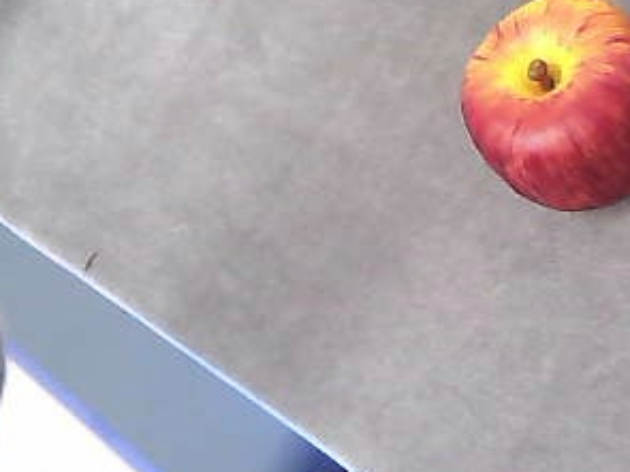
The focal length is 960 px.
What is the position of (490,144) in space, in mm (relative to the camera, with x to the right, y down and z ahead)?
(59, -31, 321)

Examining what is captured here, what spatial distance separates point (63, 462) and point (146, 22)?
0.219 m

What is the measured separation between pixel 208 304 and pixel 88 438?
0.077 m

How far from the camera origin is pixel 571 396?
1.121 ft

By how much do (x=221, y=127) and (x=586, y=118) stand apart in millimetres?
198

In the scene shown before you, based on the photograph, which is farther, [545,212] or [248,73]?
[248,73]

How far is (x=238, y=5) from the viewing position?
18.49 inches

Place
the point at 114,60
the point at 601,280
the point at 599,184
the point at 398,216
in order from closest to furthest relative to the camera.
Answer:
1. the point at 599,184
2. the point at 601,280
3. the point at 398,216
4. the point at 114,60

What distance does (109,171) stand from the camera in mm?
474

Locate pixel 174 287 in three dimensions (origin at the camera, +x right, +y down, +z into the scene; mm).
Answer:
(-63, 23, 434)

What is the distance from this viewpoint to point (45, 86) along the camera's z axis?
1.684 feet

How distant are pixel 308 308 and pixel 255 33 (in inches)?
5.63

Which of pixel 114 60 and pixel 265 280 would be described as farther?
pixel 114 60

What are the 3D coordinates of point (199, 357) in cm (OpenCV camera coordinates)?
(-4.9, 5.1, 41.6)

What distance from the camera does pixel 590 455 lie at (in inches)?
13.10

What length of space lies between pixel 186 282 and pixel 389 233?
98 millimetres

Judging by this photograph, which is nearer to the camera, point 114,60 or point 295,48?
point 295,48

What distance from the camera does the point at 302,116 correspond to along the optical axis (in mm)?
431

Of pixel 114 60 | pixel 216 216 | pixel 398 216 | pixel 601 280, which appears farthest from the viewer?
pixel 114 60

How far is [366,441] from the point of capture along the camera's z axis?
0.371m

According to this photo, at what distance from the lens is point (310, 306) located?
39.9cm

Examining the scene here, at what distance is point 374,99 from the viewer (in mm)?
416

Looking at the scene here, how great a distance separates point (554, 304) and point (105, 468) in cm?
20.0
